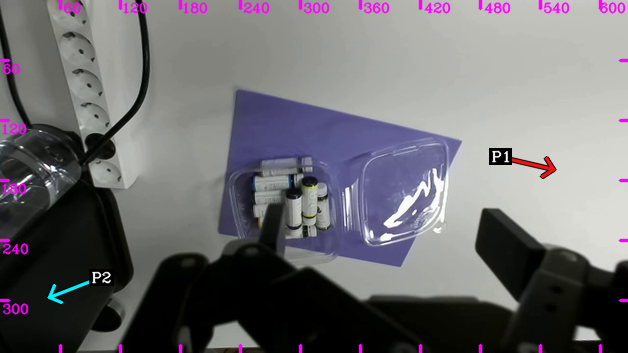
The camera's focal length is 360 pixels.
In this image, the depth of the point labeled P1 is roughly 54 cm.
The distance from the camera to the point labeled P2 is 47 cm.
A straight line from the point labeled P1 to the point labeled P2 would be 73 cm long.
